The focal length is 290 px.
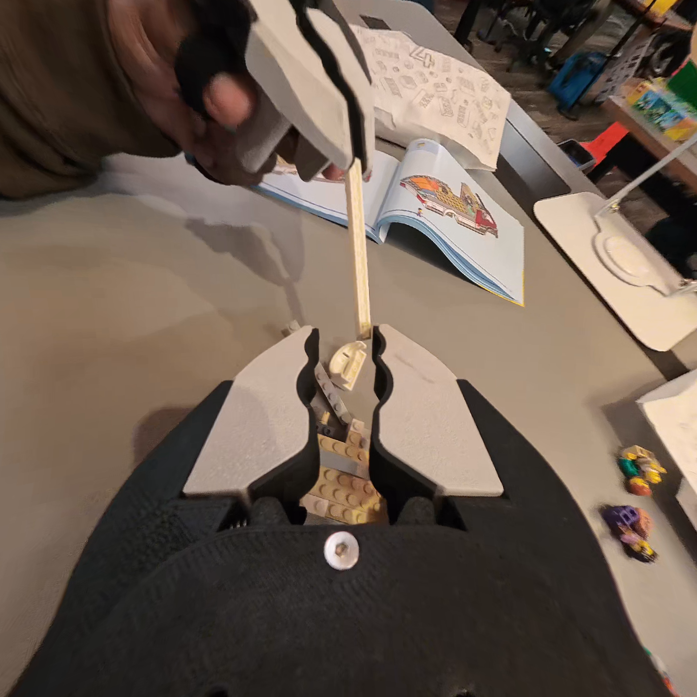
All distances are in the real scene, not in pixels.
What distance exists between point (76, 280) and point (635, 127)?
5.832ft

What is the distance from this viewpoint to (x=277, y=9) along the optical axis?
117mm

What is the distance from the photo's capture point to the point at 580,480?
0.232 meters

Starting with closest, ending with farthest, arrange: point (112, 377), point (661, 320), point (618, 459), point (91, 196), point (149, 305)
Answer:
point (112, 377)
point (149, 305)
point (91, 196)
point (618, 459)
point (661, 320)

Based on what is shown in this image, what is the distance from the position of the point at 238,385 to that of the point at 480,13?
5.254 metres

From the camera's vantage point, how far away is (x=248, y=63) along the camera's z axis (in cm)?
11.5

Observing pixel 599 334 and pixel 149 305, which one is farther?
pixel 599 334

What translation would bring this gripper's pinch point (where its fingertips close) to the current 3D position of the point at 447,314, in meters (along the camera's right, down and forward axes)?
(0.091, -0.023, 0.124)

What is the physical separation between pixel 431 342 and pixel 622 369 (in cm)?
21.5

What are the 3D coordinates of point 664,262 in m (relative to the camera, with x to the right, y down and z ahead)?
(0.429, -0.117, 0.397)

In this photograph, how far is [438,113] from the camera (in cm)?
33.0

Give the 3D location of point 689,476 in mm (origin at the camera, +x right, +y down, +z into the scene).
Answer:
(261, 98, 224)

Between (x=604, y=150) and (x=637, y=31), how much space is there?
4.516 feet

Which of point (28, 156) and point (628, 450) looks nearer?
point (28, 156)

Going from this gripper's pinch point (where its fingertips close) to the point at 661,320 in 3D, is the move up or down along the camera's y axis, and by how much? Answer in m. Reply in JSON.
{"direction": "up", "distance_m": 0.024}

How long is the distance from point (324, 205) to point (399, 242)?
3.16 inches

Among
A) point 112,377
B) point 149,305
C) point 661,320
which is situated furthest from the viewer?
point 661,320

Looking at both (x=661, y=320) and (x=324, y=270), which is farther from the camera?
(x=661, y=320)

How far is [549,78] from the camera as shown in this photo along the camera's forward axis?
10.237ft

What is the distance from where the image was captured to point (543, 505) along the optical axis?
0.197 feet

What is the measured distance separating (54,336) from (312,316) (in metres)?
0.161

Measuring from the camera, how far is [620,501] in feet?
0.764

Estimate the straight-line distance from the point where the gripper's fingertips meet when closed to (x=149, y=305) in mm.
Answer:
149

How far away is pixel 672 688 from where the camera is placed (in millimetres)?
183

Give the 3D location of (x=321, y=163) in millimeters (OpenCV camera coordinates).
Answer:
(-15, -105, 166)

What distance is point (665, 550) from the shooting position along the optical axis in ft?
0.738

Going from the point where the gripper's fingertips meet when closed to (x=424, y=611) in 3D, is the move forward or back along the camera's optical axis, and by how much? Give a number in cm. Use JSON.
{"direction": "back", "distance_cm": 10.1}
